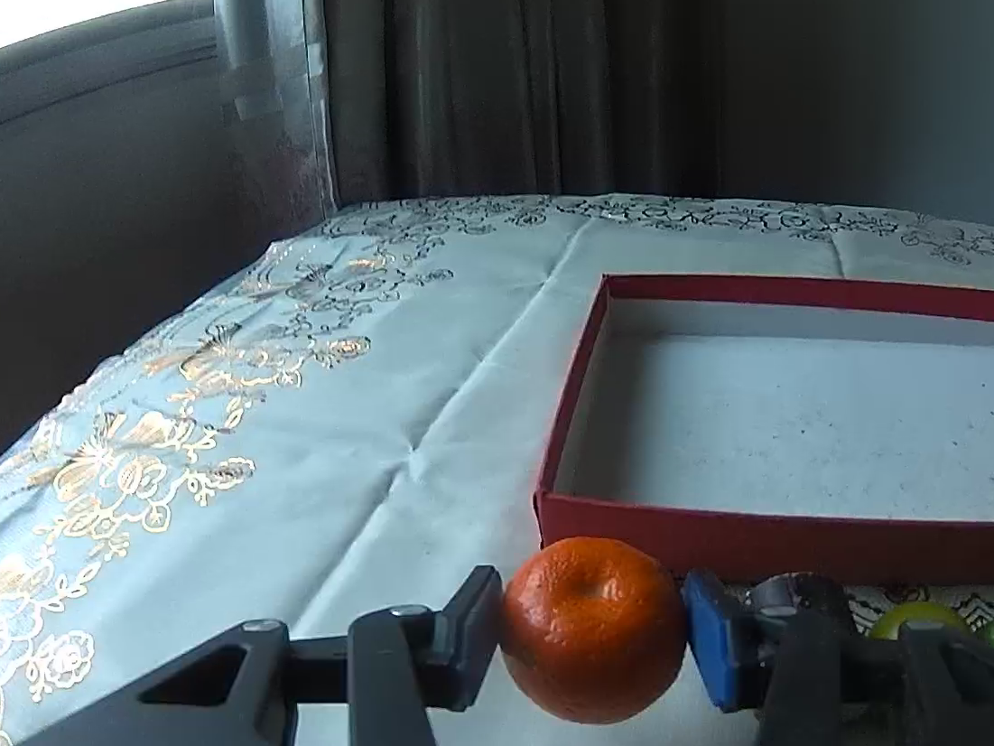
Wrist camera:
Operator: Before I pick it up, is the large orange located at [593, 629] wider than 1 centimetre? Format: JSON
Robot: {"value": true}
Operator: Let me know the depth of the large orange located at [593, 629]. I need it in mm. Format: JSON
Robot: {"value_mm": 120}
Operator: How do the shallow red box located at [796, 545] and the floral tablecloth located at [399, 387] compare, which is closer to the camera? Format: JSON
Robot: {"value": "shallow red box"}
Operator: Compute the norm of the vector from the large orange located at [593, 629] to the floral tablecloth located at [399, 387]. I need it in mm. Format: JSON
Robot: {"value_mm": 248}
